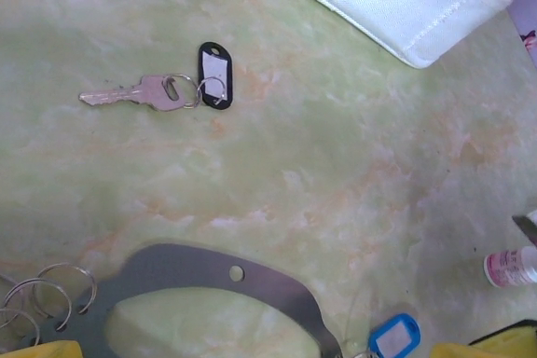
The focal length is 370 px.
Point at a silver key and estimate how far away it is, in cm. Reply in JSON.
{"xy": [149, 92], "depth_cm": 19.6}
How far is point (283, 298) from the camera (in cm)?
20.0
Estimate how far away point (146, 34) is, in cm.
20.9
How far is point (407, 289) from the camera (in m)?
0.251
